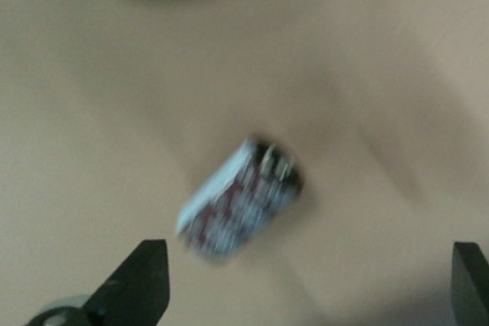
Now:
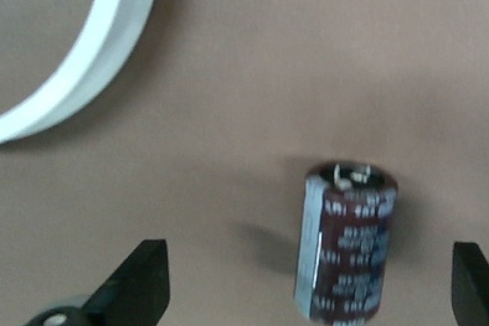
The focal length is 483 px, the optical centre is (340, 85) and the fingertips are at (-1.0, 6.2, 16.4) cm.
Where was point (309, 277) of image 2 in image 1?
[196, 210]
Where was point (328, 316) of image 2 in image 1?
[189, 243]
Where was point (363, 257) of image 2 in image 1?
[238, 226]
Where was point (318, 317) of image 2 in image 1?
[183, 238]
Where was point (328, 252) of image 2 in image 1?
[219, 204]
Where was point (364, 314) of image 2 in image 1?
[213, 262]
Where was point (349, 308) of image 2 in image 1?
[206, 250]
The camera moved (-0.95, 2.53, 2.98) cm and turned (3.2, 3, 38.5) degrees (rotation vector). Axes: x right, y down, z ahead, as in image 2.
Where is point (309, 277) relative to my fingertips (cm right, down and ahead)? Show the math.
In image 1: (196, 210)
Lens distortion: small
With the camera's turn undone = (196, 210) rotated by (-3.2, -3, -38.5) degrees = (289, 312)
Parallax in y = 312 − 277 = 35 px
Pixels from centre = 312 − 85 = 227 px
Depth = (focal length × move down − pixels from centre × move ahead) / parallax = (483 × 2.53 − 227 × 2.98) / 35 = (1221.99 − 676.46) / 35 = 545.53 / 35 = 15.6 cm
Right of the camera = (x − centre x) × depth / focal length = (309 − 340) × 15.6 / 483 = -1.0 cm
Down from the camera = (y − centre y) × depth / focal length = (277 − 85) × 15.6 / 483 = 6.2 cm
From the fingertips = (right, down, depth) − fingertips = (-1.0, 6.2, 15.6) − (-1.0, 6.2, 16.4) = (0.0, 0.0, -0.8) cm
Between the fingers? yes
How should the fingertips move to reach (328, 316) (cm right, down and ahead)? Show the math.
In image 1: (189, 243)
Lens distortion: small
With the camera's turn undone = (189, 243) rotated by (-3.2, -3, -38.5) degrees = (305, 344)
Parallax in y = 344 − 316 = 28 px
Pixels from centre = 344 − 85 = 259 px
Depth = (focal length × move down − pixels from centre × move ahead) / parallax = (483 × 2.53 − 259 × 2.98) / 28 = (1221.99 − 771.82) / 28 = 450.17 / 28 = 16.1 cm
Right of the camera = (x − centre x) × depth / focal length = (328 − 340) × 16.1 / 483 = -0.4 cm
Down from the camera = (y − centre y) × depth / focal length = (316 − 85) × 16.1 / 483 = 7.7 cm
From the fingertips = (right, down, depth) − fingertips = (-0.4, 7.7, 16.1) − (-1.0, 6.2, 16.4) = (0.6, 1.5, -0.3) cm
Between the fingers? maybe
